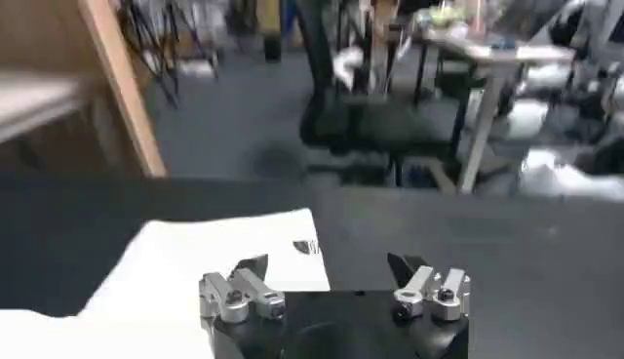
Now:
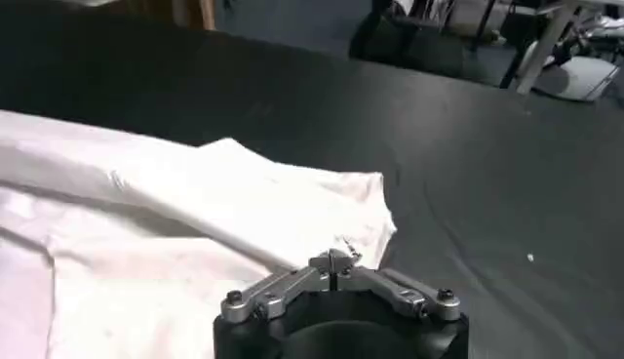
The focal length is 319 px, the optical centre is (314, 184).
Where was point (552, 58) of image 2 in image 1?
[496, 108]
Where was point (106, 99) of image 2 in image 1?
out of view
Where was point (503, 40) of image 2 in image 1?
[440, 94]
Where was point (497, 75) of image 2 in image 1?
[444, 125]
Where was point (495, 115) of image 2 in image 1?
[517, 248]
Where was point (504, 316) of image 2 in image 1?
out of view
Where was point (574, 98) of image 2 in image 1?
[520, 138]
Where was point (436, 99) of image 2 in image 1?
[430, 234]
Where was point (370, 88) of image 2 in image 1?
[338, 235]
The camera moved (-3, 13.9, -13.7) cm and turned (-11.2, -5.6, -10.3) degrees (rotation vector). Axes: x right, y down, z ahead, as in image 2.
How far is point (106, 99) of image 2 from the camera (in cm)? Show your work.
Same point in image 1: out of view, so can't triangulate
Depth by eye: about 40.2 cm
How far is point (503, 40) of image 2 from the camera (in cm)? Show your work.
Same point in image 1: (440, 94)
Lens distortion: small
With the camera's turn undone = (440, 94) rotated by (11.2, 5.6, 10.3) degrees = (511, 47)
Disparity in x = 511 - 503 = 8 px, too small to triangulate
Depth by eye: about 316.9 cm
